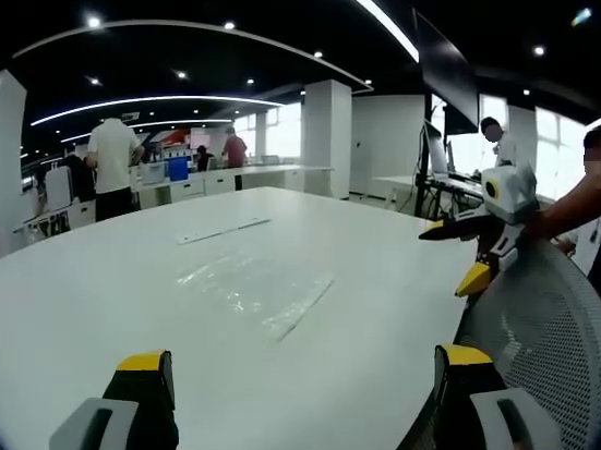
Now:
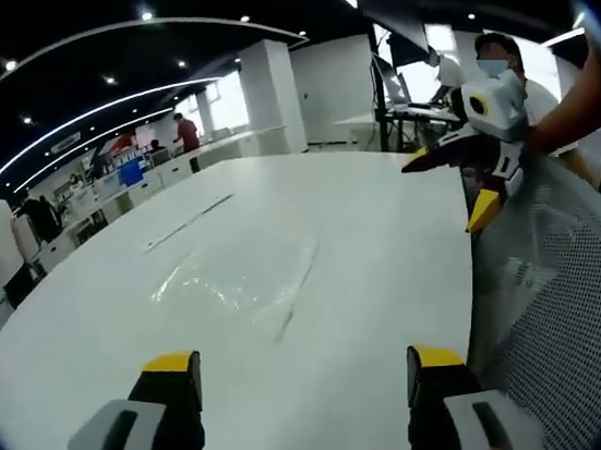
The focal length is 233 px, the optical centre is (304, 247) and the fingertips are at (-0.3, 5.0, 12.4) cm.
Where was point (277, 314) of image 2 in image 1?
[282, 325]
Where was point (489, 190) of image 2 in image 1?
[482, 263]
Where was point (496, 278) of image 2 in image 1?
[480, 344]
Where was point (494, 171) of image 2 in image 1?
[492, 248]
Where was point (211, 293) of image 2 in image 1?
[230, 294]
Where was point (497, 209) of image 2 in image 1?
[487, 281]
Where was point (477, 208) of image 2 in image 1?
[467, 277]
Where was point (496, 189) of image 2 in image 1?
[489, 263]
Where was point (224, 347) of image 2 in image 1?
[227, 341]
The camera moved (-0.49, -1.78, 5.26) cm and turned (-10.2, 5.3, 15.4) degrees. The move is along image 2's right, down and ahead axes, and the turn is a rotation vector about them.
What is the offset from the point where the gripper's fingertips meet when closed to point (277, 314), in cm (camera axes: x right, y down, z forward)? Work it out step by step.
In image 1: (282, 325)
Lens distortion: small
With the camera's turn undone = (282, 325) rotated by (10.2, -5.3, -15.4) degrees = (277, 288)
Shift in y = 288 - 314 = -26 px
Pixels from centre = 288 - 247 = 41 px
Depth = (focal length * move down - pixels from centre * move ahead) / shift = (233 * (-1.78) - 41 * 5.26) / (-26) = (-414.74 - 215.66) / (-26) = -630.4 / (-26) = 24.2 cm
Right of the camera ≈ -2.9 cm
Down from the camera ≈ 7.2 cm
From the fingertips = (right, down, depth) - fingertips = (-2.9, 7.2, 24.2) - (-0.3, 5.0, 12.4) = (-2.6, 2.2, 11.8) cm
If I closed now, would that point be between the fingertips? no
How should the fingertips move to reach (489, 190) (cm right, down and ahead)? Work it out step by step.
In image 1: (482, 263)
Lens distortion: too large to triangulate
Estimated depth ≈ 17.9 cm
Right of the camera ≈ 19.1 cm
Down from the camera ≈ -5.9 cm
From the fingertips = (right, down, depth) - fingertips = (19.1, -5.9, 17.9) - (-0.3, 5.0, 12.4) = (19.4, -10.9, 5.5) cm
If I closed now, would that point be between the fingertips? no
